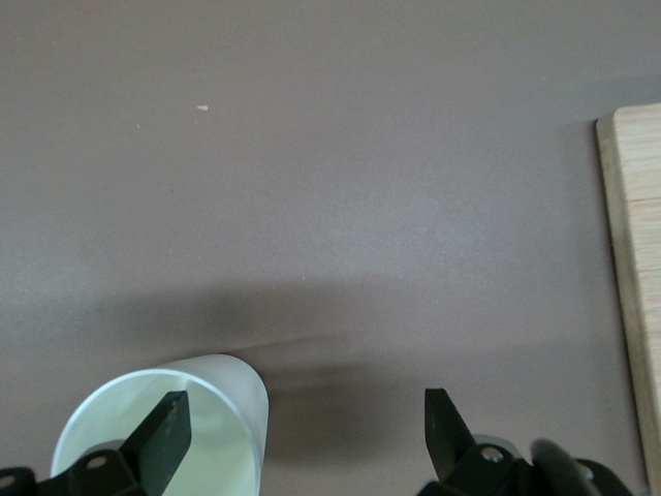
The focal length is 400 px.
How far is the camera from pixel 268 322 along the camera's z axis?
226 mm

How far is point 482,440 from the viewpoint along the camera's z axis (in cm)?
21.6

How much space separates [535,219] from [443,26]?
12.7 cm

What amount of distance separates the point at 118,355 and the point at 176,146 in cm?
12.5

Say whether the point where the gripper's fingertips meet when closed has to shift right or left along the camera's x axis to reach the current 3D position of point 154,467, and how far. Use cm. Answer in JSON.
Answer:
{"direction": "left", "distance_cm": 4.3}

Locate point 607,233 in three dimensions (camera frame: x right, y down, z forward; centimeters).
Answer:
(15.9, -1.0, 22.8)

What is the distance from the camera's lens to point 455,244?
0.750 ft

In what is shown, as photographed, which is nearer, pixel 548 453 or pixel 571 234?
pixel 548 453

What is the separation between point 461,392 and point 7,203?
0.283 metres

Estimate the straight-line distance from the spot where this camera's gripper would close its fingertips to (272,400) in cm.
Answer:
6.9

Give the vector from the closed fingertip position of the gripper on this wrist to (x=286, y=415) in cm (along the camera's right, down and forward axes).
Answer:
(-1.5, 3.3, 5.9)

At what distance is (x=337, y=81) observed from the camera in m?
0.235

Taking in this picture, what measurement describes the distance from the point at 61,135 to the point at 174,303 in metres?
0.120

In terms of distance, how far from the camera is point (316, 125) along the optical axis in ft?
0.765

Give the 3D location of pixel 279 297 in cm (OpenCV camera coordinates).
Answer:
(-3.0, 2.7, 22.7)

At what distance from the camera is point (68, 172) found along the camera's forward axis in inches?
9.13

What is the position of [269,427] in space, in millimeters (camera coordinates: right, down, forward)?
(-36, 99, 223)

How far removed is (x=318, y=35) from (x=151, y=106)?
108mm

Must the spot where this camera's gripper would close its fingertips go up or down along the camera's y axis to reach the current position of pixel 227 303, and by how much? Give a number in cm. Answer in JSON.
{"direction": "up", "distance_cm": 2.9}

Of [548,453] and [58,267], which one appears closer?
[548,453]

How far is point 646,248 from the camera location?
0.214m

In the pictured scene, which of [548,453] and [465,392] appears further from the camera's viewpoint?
[465,392]

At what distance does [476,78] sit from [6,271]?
0.970ft

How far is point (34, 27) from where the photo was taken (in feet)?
0.778

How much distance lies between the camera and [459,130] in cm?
23.3
